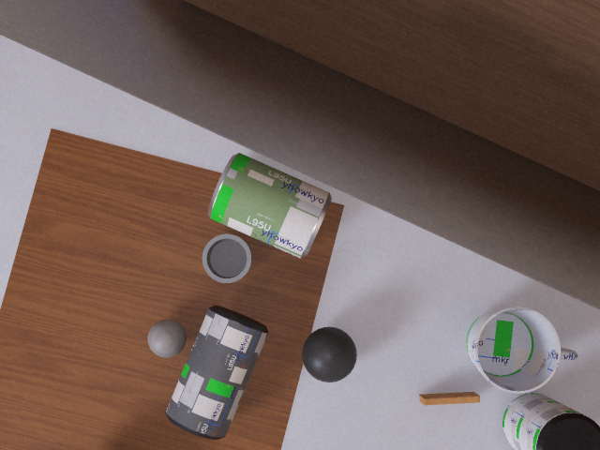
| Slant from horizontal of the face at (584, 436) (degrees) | 0 |
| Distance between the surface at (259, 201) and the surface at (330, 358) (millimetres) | 172 |
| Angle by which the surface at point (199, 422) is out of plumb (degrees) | 84 |
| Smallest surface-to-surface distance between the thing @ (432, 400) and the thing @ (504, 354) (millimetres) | 20 |
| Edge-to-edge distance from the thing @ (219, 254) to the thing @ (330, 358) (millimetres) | 91 |
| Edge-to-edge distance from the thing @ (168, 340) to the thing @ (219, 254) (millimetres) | 59 |
